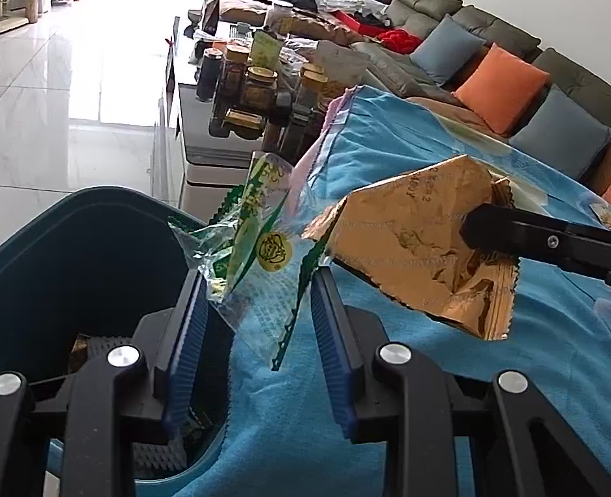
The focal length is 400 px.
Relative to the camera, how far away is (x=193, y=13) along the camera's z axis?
57.23 inches

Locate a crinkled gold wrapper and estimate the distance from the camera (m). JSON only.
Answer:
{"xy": [416, 253], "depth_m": 0.176}

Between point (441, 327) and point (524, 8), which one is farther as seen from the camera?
point (524, 8)

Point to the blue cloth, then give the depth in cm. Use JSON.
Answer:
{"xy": [452, 355], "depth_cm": 21.0}

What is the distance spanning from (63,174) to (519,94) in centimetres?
196.4

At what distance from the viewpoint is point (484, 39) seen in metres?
1.82

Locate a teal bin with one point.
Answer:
(46, 279)

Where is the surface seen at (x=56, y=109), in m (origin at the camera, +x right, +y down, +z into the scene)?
(-1.089, -0.575, 1.419)

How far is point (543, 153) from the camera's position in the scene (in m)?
1.47

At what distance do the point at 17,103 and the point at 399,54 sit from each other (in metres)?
2.12

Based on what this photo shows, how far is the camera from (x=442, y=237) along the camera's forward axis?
178 mm

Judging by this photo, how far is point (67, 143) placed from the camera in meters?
1.29

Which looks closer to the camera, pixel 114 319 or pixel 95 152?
pixel 114 319

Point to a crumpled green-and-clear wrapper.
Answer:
(260, 234)

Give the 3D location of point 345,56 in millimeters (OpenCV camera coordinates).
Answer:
(127, -552, 1067)

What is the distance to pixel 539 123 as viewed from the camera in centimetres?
149.5

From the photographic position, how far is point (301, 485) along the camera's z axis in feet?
0.46

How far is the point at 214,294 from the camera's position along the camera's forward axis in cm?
12.5

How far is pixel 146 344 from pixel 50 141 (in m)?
1.57

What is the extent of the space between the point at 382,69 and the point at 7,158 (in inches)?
70.95

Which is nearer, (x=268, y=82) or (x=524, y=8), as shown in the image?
(x=268, y=82)

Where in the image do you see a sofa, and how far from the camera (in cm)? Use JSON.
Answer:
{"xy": [481, 65], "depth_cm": 178.8}
